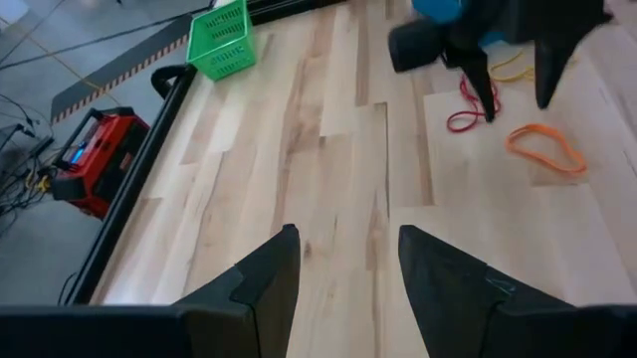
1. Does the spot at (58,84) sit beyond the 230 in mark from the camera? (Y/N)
N
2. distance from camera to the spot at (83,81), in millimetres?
Approximately 2930 mm.
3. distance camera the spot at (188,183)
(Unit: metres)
0.445 m from the camera.
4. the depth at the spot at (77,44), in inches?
Somewhere near 139.5 in.
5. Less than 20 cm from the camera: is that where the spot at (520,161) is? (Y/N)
N
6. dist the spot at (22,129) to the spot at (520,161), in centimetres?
I'd say 350.5 cm.
